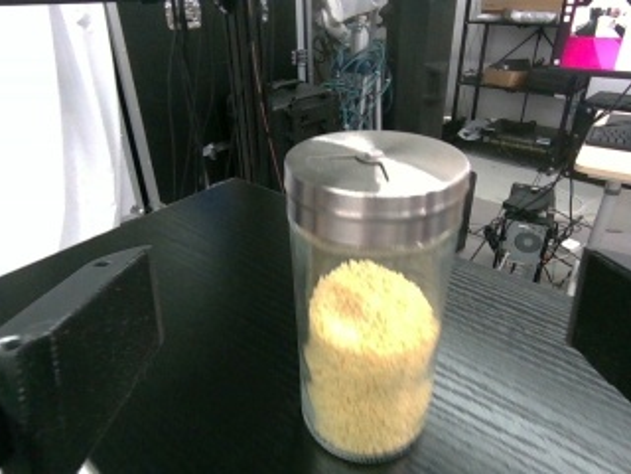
<question>What distance is the steel lid located at x=377, y=182 from the camera at?
[a] 10.3 centimeters
[b] 5.9 centimeters
[c] 3.4 centimeters
[d] 2.0 centimeters</question>
<answer>[a] 10.3 centimeters</answer>
<question>Depth to the surface at x=30, y=56, please.
[a] 137.8 centimeters
[b] 85.4 centimeters</question>
<answer>[a] 137.8 centimeters</answer>
<question>Looking at this photo, what's the depth of the surface at x=604, y=160?
[a] 58.5 centimeters
[b] 104.0 centimeters</question>
<answer>[b] 104.0 centimeters</answer>
<question>Order the surface at x=251, y=186 and the surface at x=562, y=303 by distance to the camera: which is closest?
[a] the surface at x=251, y=186
[b] the surface at x=562, y=303</question>
<answer>[b] the surface at x=562, y=303</answer>
